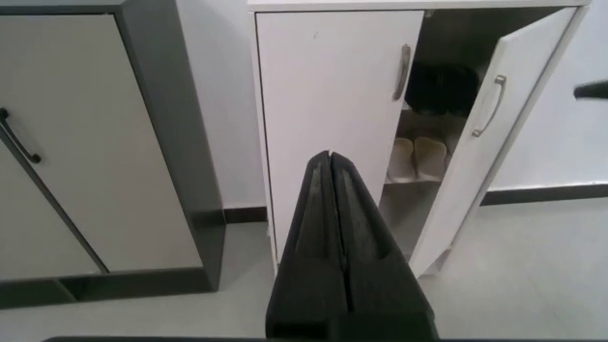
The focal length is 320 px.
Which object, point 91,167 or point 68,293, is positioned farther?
point 68,293

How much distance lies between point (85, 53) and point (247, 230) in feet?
2.29

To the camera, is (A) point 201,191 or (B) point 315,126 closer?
(B) point 315,126

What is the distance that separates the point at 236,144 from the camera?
34.03 inches

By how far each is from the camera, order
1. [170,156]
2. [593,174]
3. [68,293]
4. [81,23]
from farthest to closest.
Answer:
[593,174] → [68,293] → [170,156] → [81,23]

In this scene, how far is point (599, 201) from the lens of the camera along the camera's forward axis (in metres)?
1.13

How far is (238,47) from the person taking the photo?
694 mm

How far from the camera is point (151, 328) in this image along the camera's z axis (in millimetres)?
808

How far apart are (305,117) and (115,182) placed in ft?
1.24

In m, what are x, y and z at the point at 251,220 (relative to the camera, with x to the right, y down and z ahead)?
(-0.175, 0.167, 1.057)

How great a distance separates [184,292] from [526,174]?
117.0 cm

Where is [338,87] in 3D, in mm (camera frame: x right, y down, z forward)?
(54, -131, 499)

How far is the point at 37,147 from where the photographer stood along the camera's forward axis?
530mm

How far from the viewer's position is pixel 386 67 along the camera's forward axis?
487 millimetres

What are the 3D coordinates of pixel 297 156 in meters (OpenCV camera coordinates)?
(-0.013, -0.025, 0.579)

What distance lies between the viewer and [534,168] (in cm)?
107.1

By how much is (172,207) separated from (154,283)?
0.32 meters

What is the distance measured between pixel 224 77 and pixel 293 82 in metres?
0.31

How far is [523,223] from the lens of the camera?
105.7cm

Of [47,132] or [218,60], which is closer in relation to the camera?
[47,132]

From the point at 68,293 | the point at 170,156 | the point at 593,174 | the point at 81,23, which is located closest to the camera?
the point at 81,23

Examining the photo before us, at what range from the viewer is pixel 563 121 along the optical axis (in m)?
0.94

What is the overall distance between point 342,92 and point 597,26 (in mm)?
756
